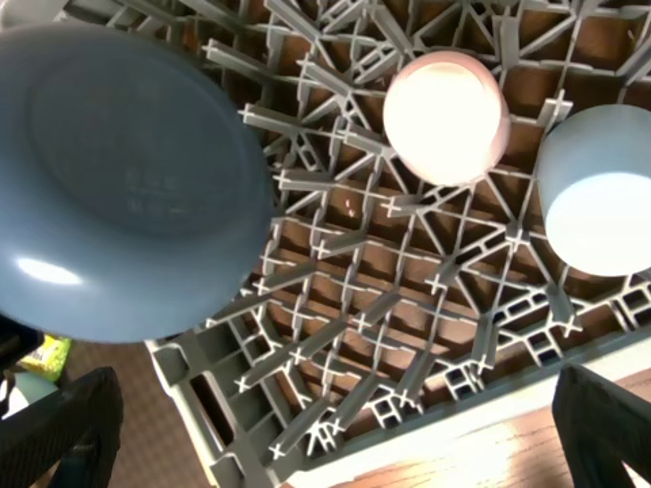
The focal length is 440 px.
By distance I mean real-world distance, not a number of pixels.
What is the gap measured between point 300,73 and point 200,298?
21.1 centimetres

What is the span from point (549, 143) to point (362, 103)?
0.475 feet

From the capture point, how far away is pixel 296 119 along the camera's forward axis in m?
0.357

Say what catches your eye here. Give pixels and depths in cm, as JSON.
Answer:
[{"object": "light blue cup", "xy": [609, 190], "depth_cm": 19.8}, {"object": "pink cup", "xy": [446, 115], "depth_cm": 21.3}]

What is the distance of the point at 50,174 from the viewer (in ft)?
0.694

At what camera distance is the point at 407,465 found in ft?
1.220

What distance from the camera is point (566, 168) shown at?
0.722 ft

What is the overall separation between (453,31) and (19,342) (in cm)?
33.3

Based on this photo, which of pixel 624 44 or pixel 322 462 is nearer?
pixel 624 44

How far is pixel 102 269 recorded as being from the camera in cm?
22.1

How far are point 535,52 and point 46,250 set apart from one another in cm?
31.9

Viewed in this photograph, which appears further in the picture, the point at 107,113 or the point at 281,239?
the point at 281,239

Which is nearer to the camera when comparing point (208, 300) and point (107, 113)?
point (107, 113)

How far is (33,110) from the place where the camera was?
0.214 meters

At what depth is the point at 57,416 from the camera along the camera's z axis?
75mm

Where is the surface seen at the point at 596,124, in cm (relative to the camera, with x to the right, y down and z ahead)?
(14.8, -6.6, 23.4)

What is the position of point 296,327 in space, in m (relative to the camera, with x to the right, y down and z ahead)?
(-0.025, 0.072, 0.379)

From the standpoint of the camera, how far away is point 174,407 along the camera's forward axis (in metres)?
0.467
